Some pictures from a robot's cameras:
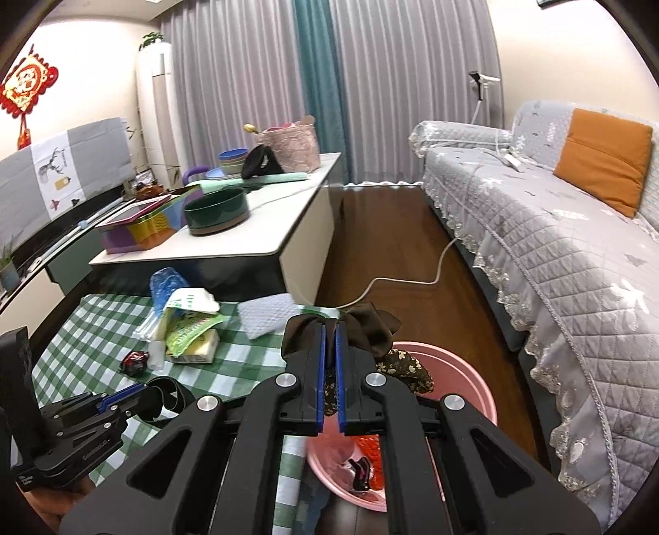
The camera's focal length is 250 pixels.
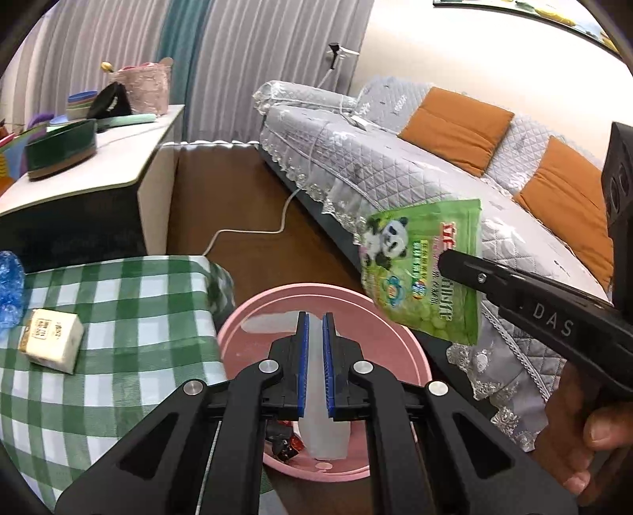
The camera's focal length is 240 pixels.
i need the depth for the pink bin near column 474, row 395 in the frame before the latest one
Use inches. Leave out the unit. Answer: 11.1
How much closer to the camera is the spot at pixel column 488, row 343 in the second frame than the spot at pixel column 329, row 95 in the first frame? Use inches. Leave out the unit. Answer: 52.2
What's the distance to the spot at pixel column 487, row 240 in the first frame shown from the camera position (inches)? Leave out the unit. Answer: 26.2
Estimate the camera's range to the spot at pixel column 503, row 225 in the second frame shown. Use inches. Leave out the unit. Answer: 14.3
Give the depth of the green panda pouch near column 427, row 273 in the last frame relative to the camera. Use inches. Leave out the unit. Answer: 6.4
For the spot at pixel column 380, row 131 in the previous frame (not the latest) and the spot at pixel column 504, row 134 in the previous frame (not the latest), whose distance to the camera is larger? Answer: spot at pixel column 380, row 131 in the previous frame (not the latest)
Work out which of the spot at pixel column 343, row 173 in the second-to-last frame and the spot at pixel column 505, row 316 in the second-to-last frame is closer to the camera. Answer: spot at pixel column 505, row 316 in the second-to-last frame
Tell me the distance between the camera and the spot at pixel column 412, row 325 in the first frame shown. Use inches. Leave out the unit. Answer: 29.5
